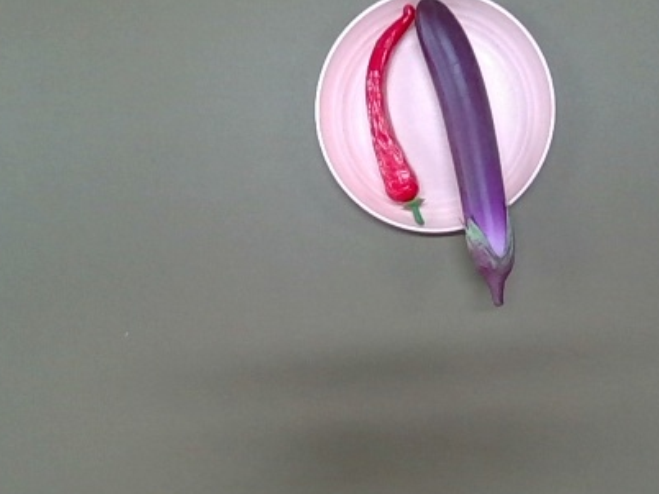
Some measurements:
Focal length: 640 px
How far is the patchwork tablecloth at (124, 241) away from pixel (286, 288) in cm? Not in this picture.
